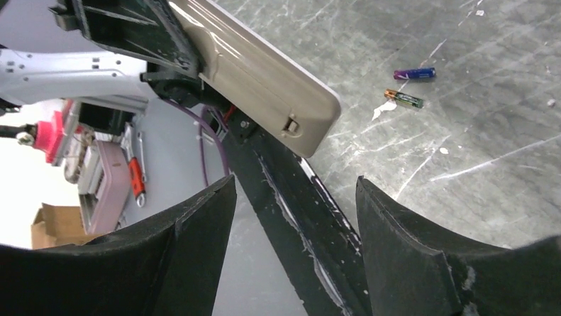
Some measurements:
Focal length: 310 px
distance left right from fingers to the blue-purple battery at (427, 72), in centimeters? Right 13.2 centimeters.
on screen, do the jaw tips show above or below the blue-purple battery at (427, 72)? Below.
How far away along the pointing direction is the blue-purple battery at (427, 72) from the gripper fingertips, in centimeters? 18.3 centimeters.
